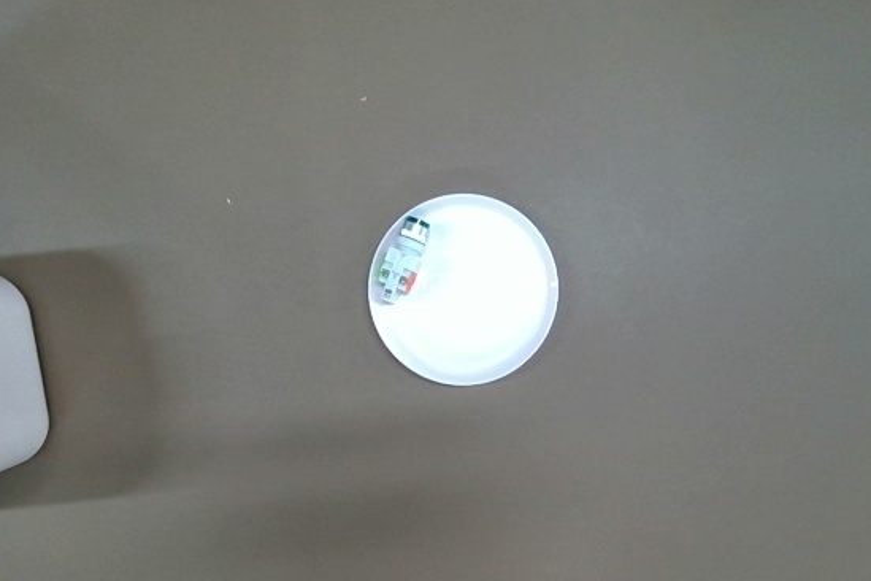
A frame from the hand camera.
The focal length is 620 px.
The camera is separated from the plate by 61.1 centimeters.
